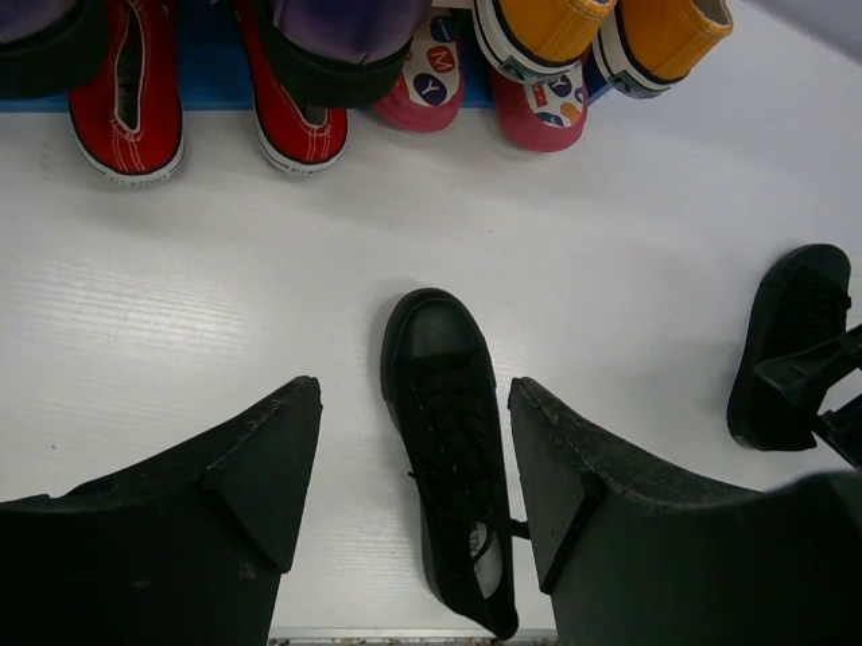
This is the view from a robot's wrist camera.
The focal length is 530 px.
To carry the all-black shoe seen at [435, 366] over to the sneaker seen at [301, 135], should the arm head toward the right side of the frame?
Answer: No.
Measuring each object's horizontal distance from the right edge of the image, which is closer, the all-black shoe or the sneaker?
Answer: The all-black shoe.
